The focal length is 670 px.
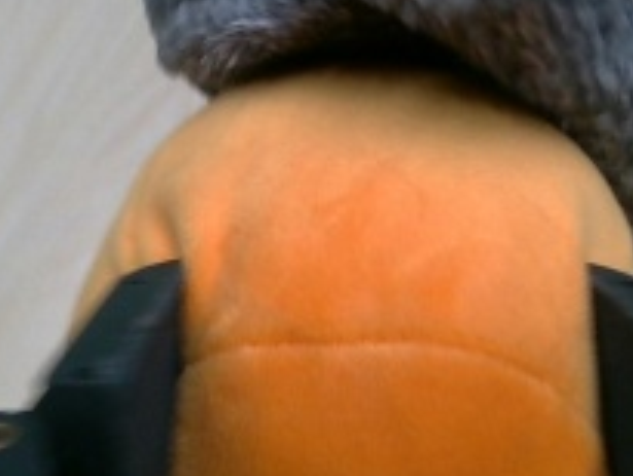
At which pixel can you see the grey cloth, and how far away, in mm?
(523, 32), 112 mm

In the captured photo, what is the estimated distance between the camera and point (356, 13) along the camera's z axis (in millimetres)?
119

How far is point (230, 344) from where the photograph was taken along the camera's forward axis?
0.275ft

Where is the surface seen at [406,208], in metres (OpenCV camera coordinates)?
(0.012, -0.004, 0.088)

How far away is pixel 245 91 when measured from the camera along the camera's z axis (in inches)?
4.50

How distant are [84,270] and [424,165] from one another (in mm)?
180

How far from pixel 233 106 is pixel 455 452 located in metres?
0.064

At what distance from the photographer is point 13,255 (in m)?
0.250

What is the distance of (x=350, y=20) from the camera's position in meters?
0.109

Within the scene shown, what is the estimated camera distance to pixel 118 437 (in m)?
0.068

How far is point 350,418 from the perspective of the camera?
0.079m

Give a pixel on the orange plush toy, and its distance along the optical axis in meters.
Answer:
(387,434), 0.078 meters

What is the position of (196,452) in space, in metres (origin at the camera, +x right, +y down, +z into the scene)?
(-0.015, 0.027, 0.083)

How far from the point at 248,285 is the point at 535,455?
4.1 centimetres

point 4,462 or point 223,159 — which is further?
point 223,159

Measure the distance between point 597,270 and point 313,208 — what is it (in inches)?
1.64

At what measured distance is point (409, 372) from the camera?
7.9 cm

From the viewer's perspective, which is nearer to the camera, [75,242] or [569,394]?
[569,394]

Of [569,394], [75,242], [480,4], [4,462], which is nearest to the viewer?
[4,462]
